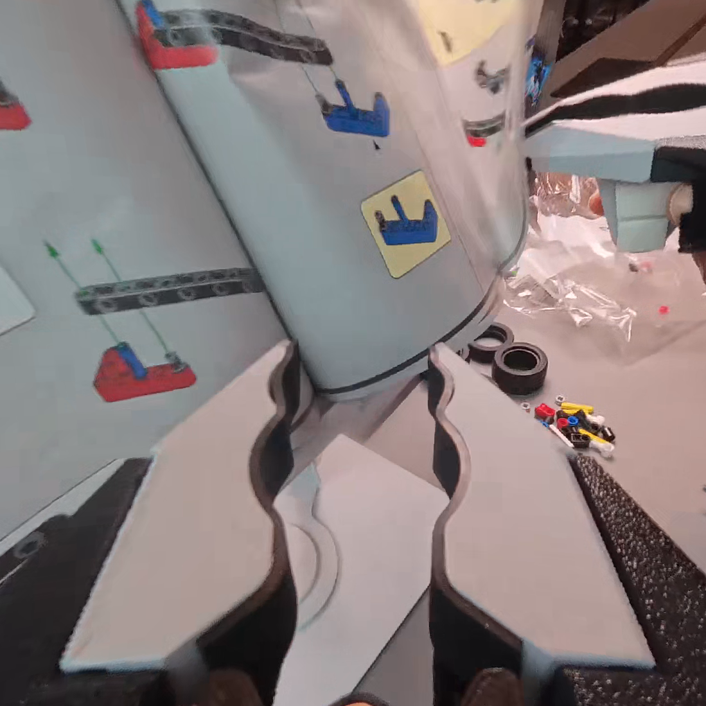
**Question:** hey which is further back, the surface at column 640, row 347 or the surface at column 317, row 13
**Answer:** surface at column 640, row 347

**Question:** The surface at column 432, row 662 vs the surface at column 170, row 150: how much deeper into the scene is the first? (in cm) Round it. Number only.
**Answer:** 11

**Question:** which of the surface at column 350, row 137 and the surface at column 26, row 310 does the camera see from farther away
**Answer:** surface at column 350, row 137

**Question:** Need depth of the surface at column 189, row 151 from the camera. (in cm) Round it. Number only.
**Answer:** 16

